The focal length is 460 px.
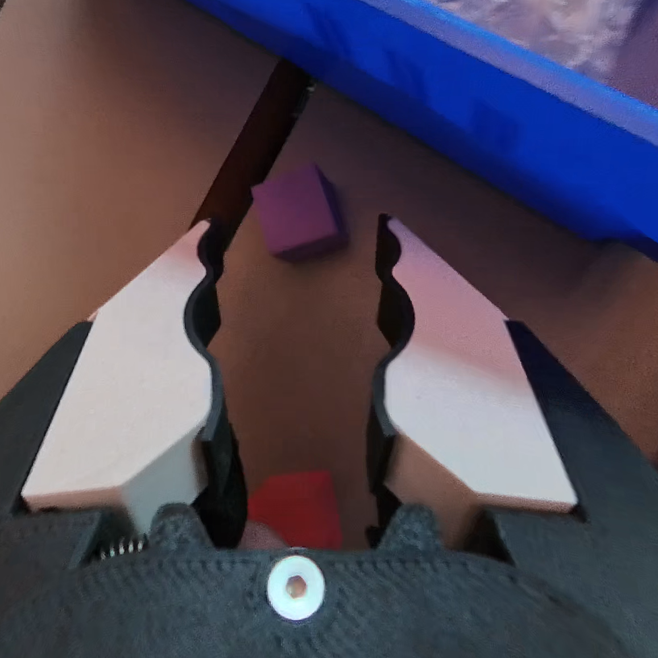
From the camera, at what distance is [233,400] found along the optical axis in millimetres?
186

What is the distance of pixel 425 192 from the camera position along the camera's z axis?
0.544ft

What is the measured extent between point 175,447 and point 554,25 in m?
0.131

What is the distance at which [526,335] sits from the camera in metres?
0.092

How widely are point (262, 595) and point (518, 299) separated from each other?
13.6cm

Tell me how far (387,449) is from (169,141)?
171 mm

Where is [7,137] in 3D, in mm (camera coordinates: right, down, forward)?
(-161, -97, 207)

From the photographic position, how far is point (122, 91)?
0.192 metres

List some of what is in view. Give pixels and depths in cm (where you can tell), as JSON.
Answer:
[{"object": "red cube", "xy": [297, 503], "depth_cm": 15.9}, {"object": "blue bin", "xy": [404, 54]}, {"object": "small purple cube", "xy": [297, 220], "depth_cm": 15.2}, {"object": "tan table", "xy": [85, 90], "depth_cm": 19.7}]

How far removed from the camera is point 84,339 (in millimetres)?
85

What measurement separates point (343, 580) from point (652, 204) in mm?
83

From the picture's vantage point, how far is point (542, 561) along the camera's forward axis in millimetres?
61

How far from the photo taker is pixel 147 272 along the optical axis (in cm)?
10.3

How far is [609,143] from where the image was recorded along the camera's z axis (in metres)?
0.070

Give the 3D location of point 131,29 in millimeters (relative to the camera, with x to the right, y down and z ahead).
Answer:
(-92, -140, 190)
